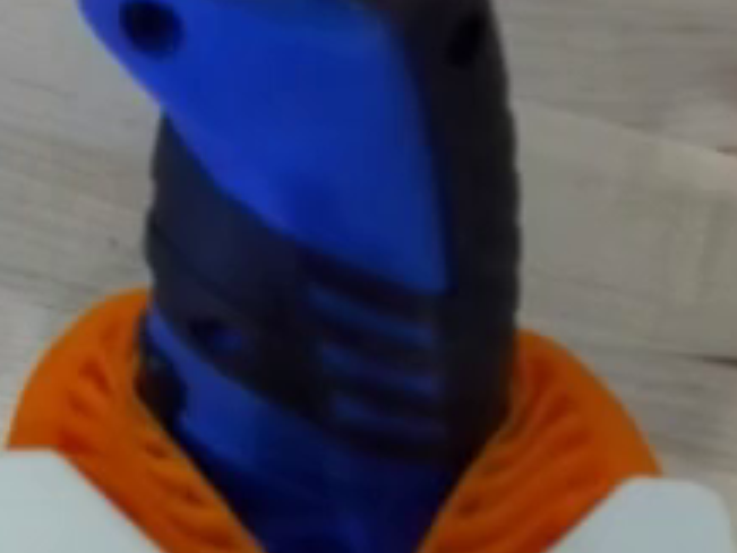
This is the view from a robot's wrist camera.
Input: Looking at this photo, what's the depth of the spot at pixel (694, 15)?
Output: 37.4cm.
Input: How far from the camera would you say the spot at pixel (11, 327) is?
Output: 36.8cm.
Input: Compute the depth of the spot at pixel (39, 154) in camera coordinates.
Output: 36.3cm.
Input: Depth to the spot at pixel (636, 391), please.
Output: 38.3cm.
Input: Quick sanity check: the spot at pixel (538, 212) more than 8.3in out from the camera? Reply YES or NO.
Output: YES.
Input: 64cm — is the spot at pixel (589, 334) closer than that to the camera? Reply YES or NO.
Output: YES.
